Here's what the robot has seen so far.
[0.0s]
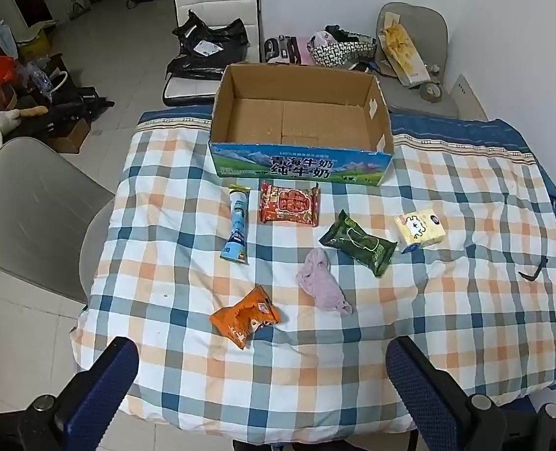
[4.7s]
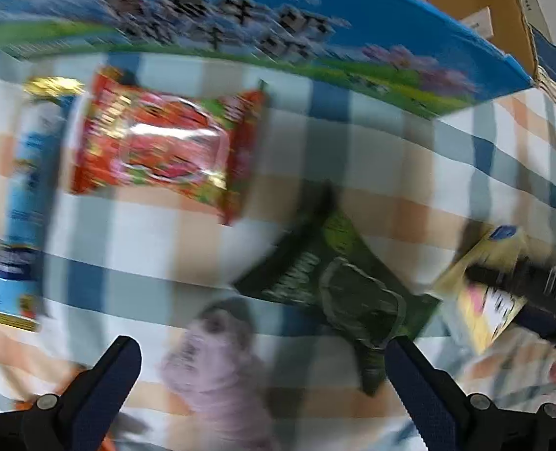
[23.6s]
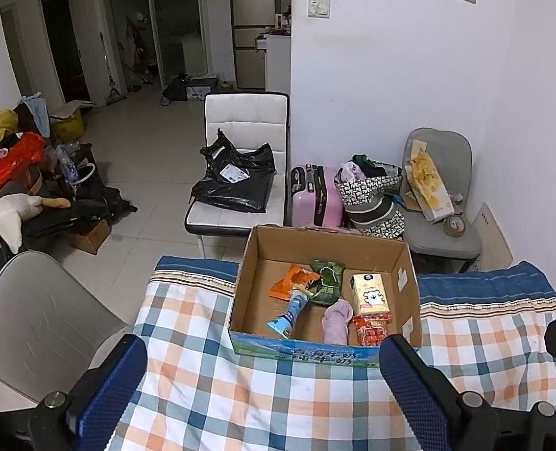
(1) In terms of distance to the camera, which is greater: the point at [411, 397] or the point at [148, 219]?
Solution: The farther one is the point at [148, 219].
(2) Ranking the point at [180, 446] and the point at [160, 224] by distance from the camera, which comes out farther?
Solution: The point at [160, 224], I'd say.
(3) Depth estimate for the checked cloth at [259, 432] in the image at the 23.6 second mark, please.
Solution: The checked cloth at [259, 432] in the image at the 23.6 second mark sits about 42.2 cm away.
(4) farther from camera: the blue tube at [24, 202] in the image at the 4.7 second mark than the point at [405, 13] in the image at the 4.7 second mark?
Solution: yes
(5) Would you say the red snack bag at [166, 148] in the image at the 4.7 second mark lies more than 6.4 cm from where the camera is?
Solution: yes
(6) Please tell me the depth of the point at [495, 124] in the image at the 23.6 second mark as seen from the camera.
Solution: Somewhere near 109.4 cm.
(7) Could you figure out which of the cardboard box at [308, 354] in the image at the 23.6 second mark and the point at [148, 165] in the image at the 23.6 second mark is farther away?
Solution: The point at [148, 165] in the image at the 23.6 second mark is deeper.
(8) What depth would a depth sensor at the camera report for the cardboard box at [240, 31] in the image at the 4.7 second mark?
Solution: Depth: 13.4 cm.
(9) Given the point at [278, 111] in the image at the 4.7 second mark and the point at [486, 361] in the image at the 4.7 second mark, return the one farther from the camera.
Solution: The point at [486, 361] in the image at the 4.7 second mark.
